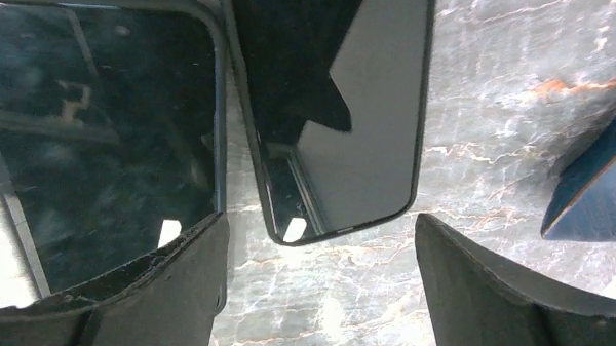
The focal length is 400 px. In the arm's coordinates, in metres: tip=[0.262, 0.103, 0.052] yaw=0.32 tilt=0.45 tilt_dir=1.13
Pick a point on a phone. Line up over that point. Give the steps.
Phone: pixel (326, 0)
Spot straight below the gripper: (300, 181)
Offset right in the image ≈ 0.010 m
Offset up in the image ≈ 0.072 m
Image right, in the arm's axes = (cos(yaw), sin(yaw)) = (cos(0.32), sin(0.32)) = (0.949, 0.315)
Image up, in the arm's axes = (-sin(yaw), cos(yaw)) = (-0.315, 0.949)
Move = offset right · image right + offset up · image up = 0.010 · (0.949, 0.315) + 0.072 · (-0.315, 0.949) = (-0.013, 0.071) m
New position = tip + move = (0.262, 0.103) + (-0.013, 0.071) = (0.249, 0.174) m
Length of the move = √((-0.013)² + 0.071²) = 0.072 m
Lined up already (within 0.02 m)? 0.072 ≥ 0.02, so no
